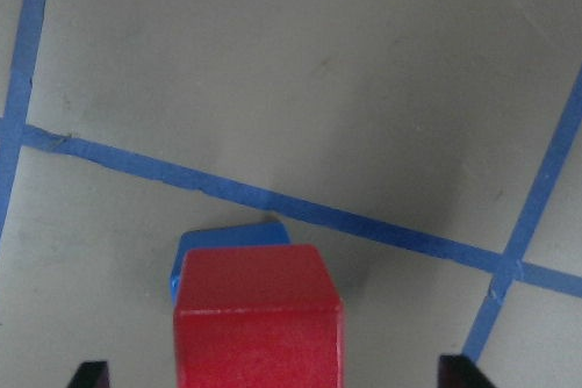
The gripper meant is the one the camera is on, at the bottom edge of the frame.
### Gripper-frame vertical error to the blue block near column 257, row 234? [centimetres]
2.3 cm up

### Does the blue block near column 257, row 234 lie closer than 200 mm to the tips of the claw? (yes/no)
Yes

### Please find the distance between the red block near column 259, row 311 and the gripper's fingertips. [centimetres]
About 1.9 cm

